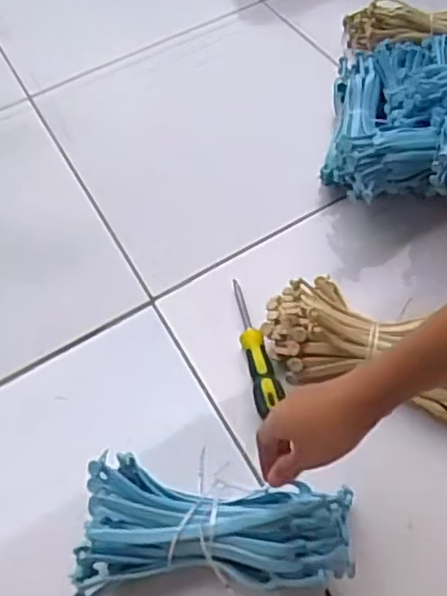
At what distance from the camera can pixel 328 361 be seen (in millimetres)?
623

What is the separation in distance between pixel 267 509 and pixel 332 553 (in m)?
0.06

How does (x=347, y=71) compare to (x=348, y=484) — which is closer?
(x=348, y=484)

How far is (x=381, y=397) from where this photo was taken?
0.41 m

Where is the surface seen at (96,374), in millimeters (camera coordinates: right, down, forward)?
(-125, 72, 662)

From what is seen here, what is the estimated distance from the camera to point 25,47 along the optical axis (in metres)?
1.10

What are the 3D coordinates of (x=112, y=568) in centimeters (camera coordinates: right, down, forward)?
(-8.7, 20.8, 55.4)

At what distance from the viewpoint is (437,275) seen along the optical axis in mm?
775

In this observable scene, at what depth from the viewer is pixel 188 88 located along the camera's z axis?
3.218 ft

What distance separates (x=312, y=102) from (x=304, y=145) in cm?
7.7

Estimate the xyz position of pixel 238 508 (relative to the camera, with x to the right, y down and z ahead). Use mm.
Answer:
(12, 166, 562)

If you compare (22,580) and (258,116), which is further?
(258,116)

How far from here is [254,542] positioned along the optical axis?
546 millimetres

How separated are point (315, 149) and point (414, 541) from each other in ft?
2.22

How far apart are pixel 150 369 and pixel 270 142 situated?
53.8cm

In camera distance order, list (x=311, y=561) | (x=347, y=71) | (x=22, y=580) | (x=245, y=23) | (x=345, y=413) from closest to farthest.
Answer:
(x=345, y=413), (x=311, y=561), (x=22, y=580), (x=347, y=71), (x=245, y=23)

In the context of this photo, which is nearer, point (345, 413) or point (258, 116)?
point (345, 413)

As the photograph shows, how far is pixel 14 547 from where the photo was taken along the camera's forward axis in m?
0.64

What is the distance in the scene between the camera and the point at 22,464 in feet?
2.13

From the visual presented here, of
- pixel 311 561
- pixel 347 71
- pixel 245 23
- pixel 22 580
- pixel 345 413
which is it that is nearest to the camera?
pixel 345 413

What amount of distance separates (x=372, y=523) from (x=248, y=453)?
0.385 ft

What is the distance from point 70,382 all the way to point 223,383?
0.15m

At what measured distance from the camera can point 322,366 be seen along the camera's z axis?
624mm
